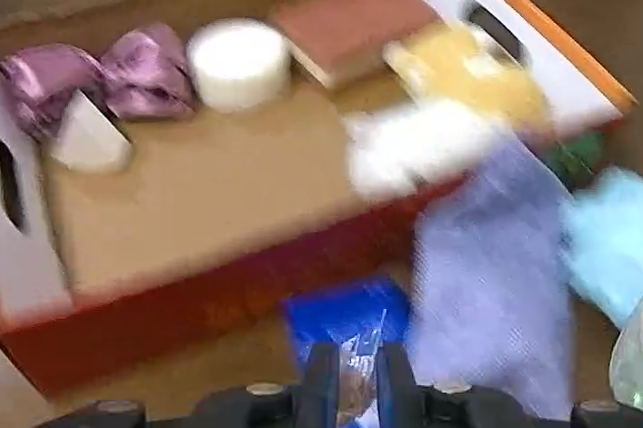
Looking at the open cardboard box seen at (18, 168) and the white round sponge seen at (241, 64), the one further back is the white round sponge.
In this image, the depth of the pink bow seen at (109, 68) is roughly 38.4 cm.
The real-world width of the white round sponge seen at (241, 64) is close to 6.1 cm.
